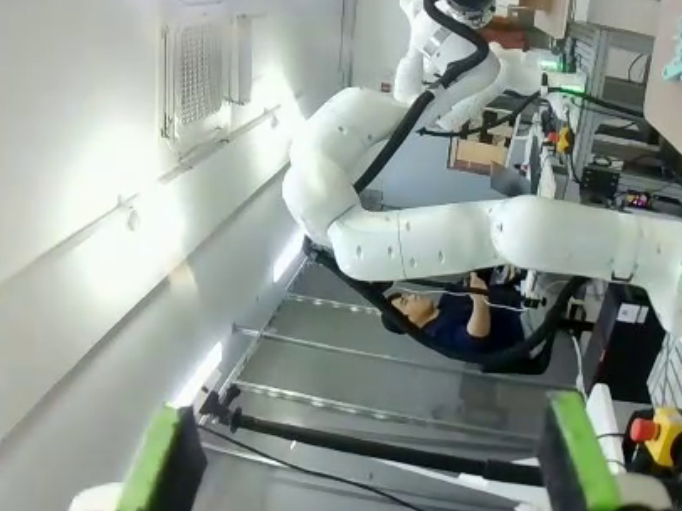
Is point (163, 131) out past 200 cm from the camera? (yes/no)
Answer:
Yes.
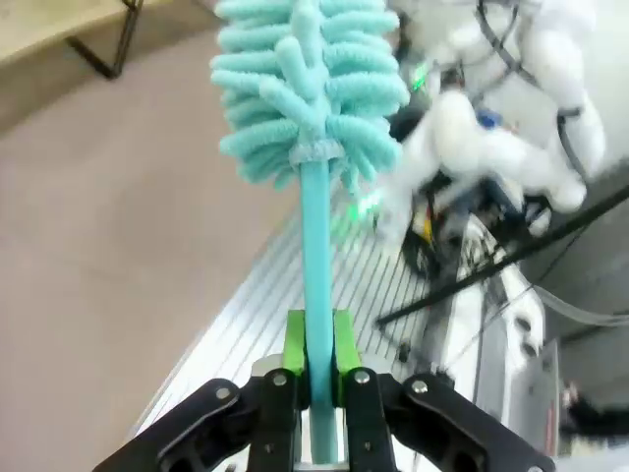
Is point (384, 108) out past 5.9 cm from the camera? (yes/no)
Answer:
Yes.
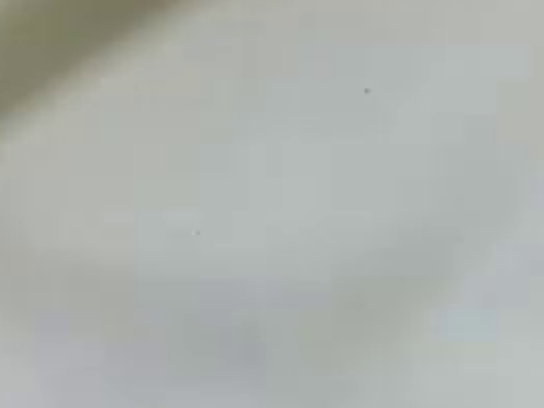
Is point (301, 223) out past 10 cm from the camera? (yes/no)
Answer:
Yes.
